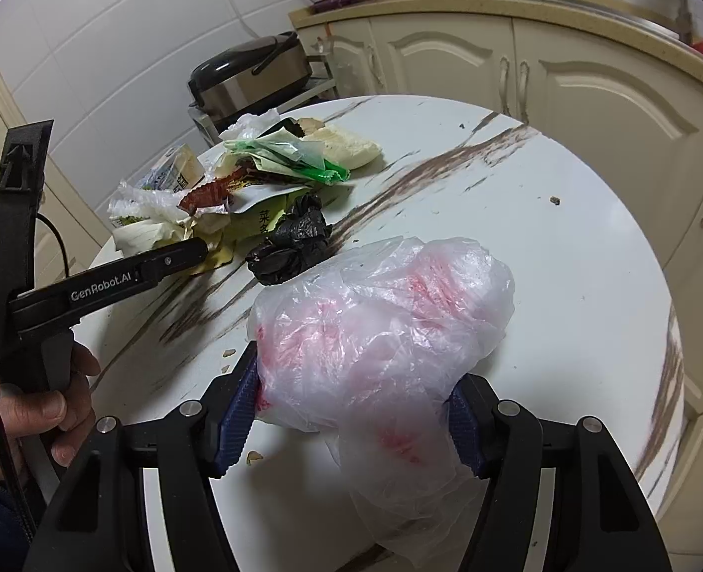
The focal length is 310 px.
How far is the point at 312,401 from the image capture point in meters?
0.089

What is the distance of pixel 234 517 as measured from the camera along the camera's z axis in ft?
0.345

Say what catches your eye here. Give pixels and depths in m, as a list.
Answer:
- pink-tinted plastic bag (380, 328): 0.092 m

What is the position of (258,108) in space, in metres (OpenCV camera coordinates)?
(-0.257, -0.487, 0.721)

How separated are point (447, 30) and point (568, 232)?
1.937 ft

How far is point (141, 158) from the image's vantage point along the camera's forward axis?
816 millimetres

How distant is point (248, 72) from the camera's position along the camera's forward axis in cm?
62.8

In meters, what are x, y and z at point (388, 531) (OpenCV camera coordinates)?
(0.015, 0.095, 0.090)

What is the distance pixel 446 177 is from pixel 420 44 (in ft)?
1.965

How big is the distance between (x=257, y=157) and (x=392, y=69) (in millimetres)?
730

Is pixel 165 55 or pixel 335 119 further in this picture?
pixel 165 55

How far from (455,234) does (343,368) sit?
11.1 cm

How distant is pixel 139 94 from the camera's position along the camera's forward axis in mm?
679

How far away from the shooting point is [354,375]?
87 mm

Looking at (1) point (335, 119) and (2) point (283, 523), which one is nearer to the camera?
(2) point (283, 523)

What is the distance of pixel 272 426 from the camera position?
5.11 inches

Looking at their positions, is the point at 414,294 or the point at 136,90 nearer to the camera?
the point at 414,294

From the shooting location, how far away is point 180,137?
2.824 feet
